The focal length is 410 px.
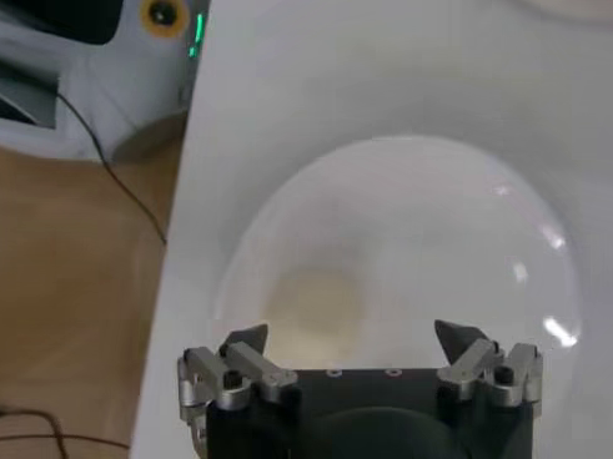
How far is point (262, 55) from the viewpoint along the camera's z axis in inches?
13.10

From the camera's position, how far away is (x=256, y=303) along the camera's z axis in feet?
1.075

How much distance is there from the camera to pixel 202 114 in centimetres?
33.0

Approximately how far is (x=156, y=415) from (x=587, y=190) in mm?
431

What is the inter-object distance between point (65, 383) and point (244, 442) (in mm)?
1116

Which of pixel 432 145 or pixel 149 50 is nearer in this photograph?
pixel 432 145

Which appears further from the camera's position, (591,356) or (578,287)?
(591,356)

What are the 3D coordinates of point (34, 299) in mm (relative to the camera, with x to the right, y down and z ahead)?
(-655, 171, 1030)

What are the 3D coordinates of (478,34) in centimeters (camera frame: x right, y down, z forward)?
(15.1, -17.1, 35.1)

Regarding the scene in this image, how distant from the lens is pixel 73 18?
0.768 m

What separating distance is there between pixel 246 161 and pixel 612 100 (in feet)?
1.131

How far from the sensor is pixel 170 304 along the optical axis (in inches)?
13.07

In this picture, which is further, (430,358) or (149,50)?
(149,50)

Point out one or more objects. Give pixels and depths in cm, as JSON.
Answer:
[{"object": "plate", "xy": [457, 223], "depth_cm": 34.9}]

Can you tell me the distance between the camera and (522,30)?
1.166ft

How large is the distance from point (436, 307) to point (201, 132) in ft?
0.802

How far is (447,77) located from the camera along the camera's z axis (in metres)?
0.350

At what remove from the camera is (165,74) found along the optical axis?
832mm
